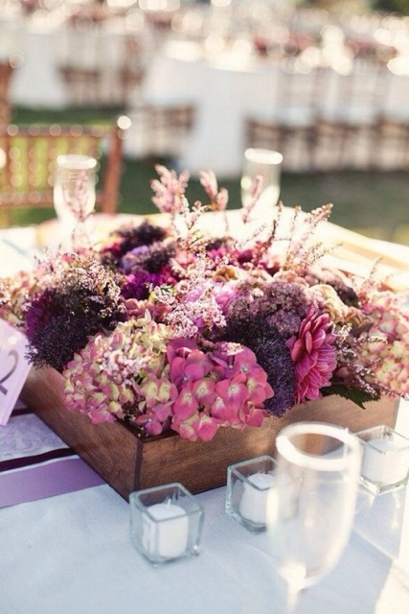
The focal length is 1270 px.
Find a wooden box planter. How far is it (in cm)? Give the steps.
Location: (170, 449)
Endpoints: (61, 437), (392, 426)
Apparent size = sqrt((392 - 61)^2 + (437 - 426)^2) = 331 px
Real size: about 32.4 cm
Depth = focal length * real size / apparent size = 1270 * 32.4 / 331 = 124.3 cm
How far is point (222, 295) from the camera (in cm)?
125.7
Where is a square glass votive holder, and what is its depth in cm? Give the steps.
Location: (166, 523)
Endpoints: (153, 487), (178, 558)
Apparent size = sqrt((178 - 153)^2 + (558 - 487)^2) = 75 px
Real size: about 6.6 cm
Depth = focal length * real size / apparent size = 1270 * 6.6 / 75 = 111.8 cm
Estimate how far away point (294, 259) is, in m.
1.362
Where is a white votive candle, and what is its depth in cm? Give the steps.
Location: (166, 531)
Endpoints: (165, 557), (167, 501)
Apparent size = sqrt((167 - 165)^2 + (557 - 501)^2) = 56 px
Real size: about 5.0 cm
Depth = focal length * real size / apparent size = 1270 * 5.0 / 56 = 113.4 cm
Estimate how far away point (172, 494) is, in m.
1.127
